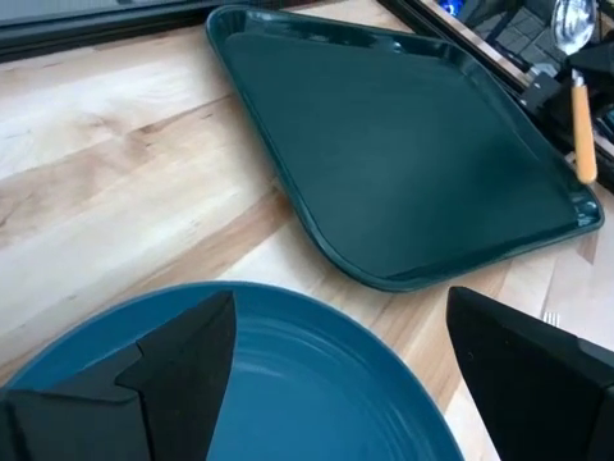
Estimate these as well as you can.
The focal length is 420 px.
Is the claw left of the orange handle at (581, 128)? Return a boolean. True
The plate at (275, 386) stays put; if you carried the orange handle at (581, 128) there, would you move it right or left across the image? Left.
The plate at (275, 386) remains still. In the picture, must the orange handle at (581, 128) travel down or up to get to it? Down.
Does sliding the orange handle at (581, 128) across to the plate at (275, 386) bring it closer to the camera or take it farther from the camera? Closer.
